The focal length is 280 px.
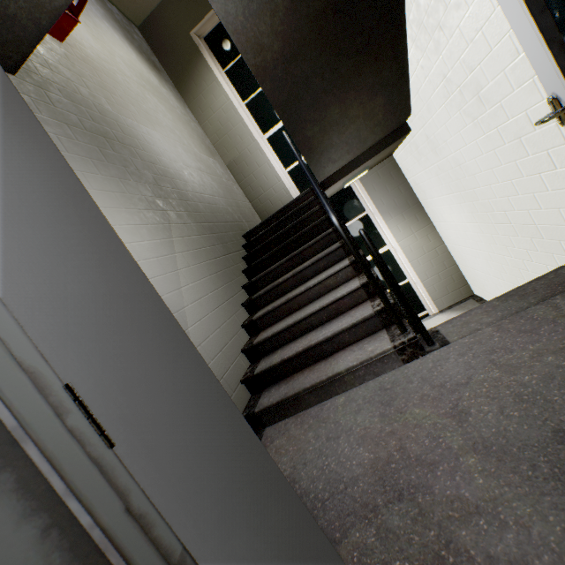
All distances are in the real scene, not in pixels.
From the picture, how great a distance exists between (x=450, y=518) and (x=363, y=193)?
5720mm

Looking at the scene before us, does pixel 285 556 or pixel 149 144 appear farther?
pixel 149 144

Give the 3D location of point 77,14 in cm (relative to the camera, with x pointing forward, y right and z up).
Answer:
(290, -211, 275)

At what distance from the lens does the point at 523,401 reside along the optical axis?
1.21 metres

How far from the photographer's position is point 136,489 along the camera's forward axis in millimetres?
618

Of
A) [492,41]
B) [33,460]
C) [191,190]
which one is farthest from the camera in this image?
[191,190]

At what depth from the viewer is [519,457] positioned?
1027mm

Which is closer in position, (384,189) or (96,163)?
(96,163)

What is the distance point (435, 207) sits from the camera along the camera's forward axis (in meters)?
5.11

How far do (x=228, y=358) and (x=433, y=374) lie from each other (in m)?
1.67

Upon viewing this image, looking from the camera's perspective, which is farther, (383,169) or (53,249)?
(383,169)

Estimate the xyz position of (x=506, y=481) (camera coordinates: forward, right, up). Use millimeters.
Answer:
(985, 781, -694)

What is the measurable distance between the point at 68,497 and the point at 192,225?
10.4 ft

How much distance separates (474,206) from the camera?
3688 mm

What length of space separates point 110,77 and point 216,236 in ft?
7.91

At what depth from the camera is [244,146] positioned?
244 inches

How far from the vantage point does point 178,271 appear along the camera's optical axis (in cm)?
265

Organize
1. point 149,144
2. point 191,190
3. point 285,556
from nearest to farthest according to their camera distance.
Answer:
point 285,556 → point 149,144 → point 191,190

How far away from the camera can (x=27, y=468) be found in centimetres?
49

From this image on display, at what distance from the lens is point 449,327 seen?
2.04m

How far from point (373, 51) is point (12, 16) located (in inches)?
118

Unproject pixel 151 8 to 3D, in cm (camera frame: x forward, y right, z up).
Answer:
(589, -273, 571)

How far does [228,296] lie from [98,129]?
2080 mm
